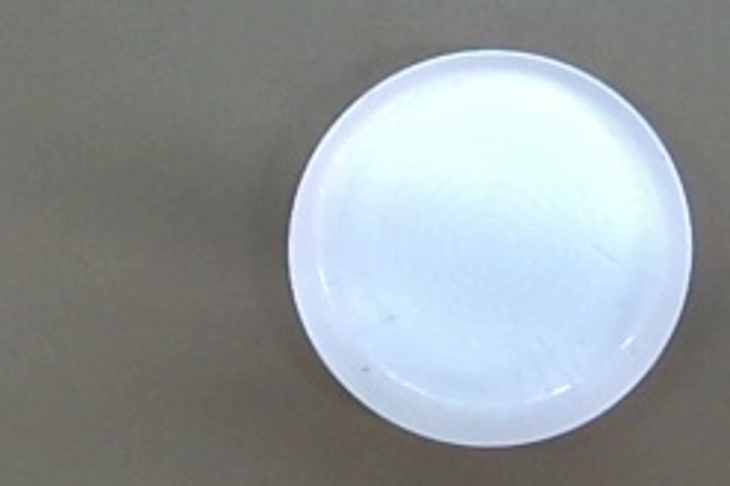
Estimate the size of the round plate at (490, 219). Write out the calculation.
True size ≈ 18.5 cm
Edge pixels: (289, 248), (690, 248)
Apparent size = 690 − 289 = 401 px
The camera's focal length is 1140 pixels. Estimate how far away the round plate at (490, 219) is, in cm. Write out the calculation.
Distance = focal length × true size ÷ apparent size = 1140 × 18.5 ÷ 401 = 52.6 cm
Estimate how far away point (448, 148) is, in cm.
52.7
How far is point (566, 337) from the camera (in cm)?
54.7
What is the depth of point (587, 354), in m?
0.55
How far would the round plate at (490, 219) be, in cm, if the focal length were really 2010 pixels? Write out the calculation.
Distance = focal length × true size ÷ apparent size = 2010 × 18.5 ÷ 401 = 92.7 cm
